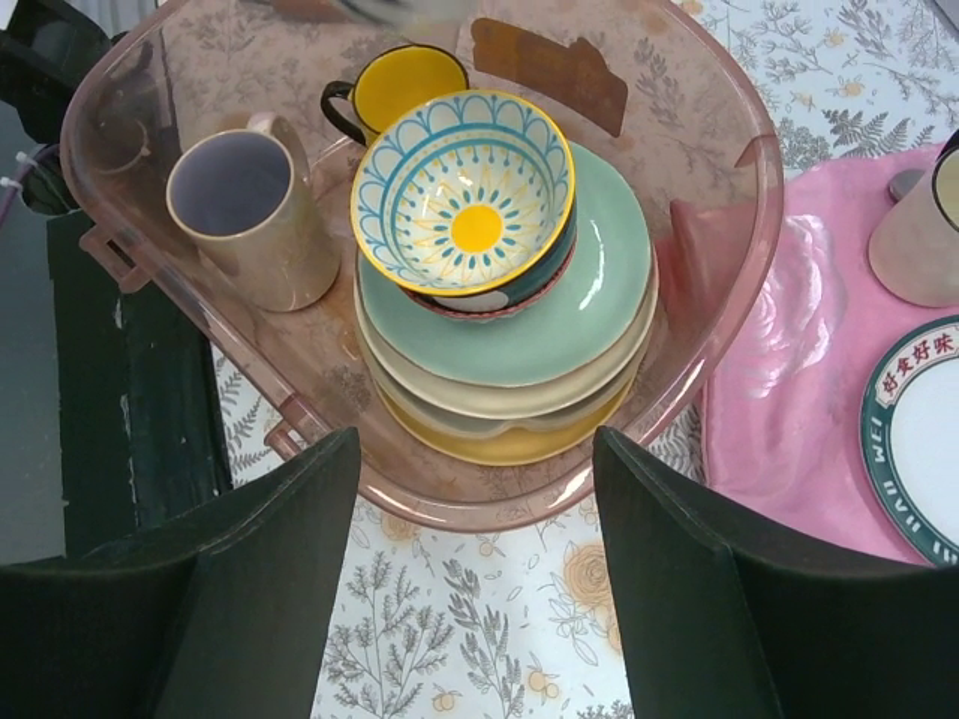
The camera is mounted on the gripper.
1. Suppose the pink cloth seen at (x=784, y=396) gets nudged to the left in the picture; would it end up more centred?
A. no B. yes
B
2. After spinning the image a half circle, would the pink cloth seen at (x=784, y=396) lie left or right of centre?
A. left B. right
A
